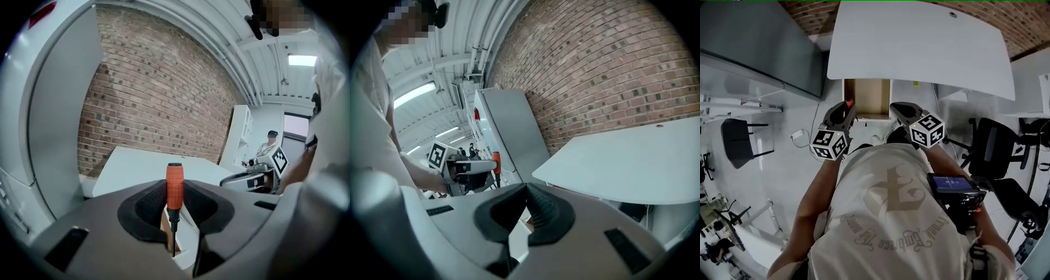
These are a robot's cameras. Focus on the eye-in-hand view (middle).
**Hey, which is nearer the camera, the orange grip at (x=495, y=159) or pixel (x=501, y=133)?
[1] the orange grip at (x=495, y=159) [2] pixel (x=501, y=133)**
1

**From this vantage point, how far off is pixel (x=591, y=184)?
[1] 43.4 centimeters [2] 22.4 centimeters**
2

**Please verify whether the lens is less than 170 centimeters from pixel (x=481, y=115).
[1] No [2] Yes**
2

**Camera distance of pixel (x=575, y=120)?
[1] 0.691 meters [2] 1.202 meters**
1

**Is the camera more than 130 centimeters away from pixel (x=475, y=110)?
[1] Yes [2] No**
2

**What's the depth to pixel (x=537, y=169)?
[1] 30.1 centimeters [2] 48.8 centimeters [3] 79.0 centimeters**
2

